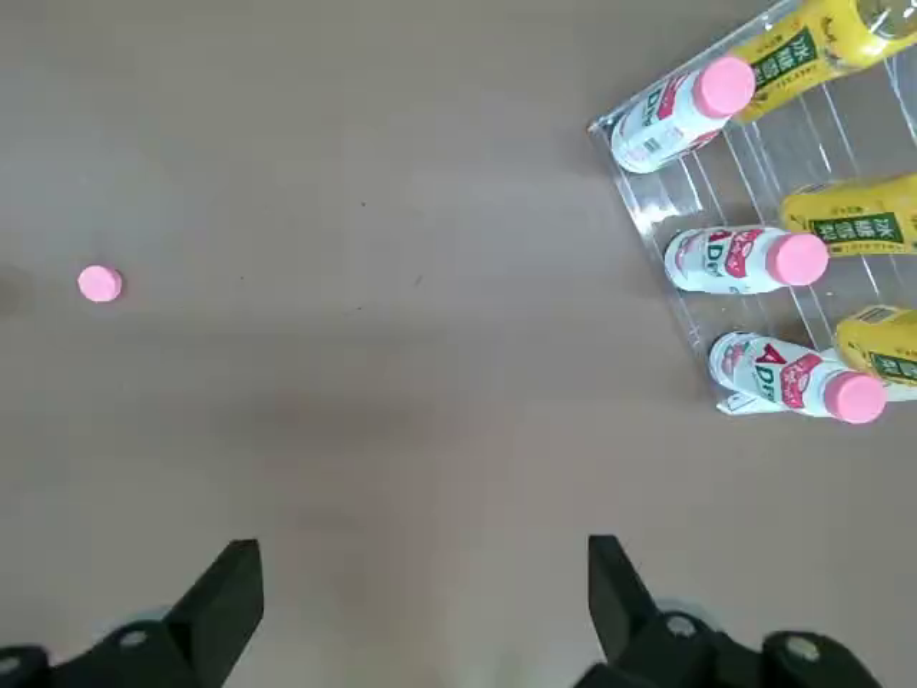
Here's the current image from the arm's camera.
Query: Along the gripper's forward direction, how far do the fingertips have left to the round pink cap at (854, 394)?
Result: ~27.2 cm.
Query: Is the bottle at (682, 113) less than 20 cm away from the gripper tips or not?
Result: No.
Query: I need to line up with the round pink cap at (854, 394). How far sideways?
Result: 31.3 cm right.
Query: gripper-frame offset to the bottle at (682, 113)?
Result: 17.9 cm right, 20.2 cm up, 29.6 cm forward.
